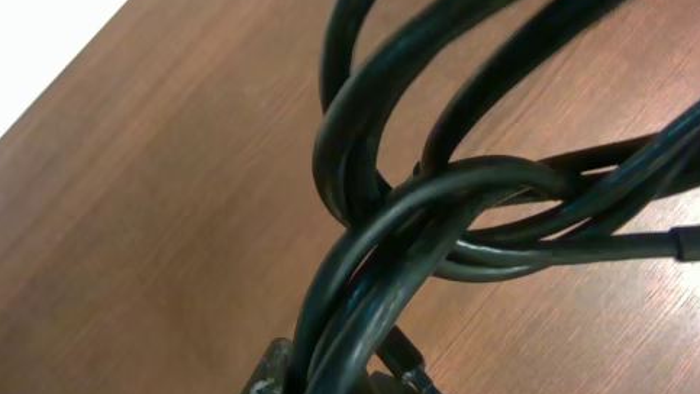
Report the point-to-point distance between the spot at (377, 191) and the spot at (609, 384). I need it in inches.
14.0 in
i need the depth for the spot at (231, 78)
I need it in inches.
18.4 in
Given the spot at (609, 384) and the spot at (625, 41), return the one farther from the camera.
the spot at (625, 41)
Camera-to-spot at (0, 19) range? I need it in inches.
16.6 in
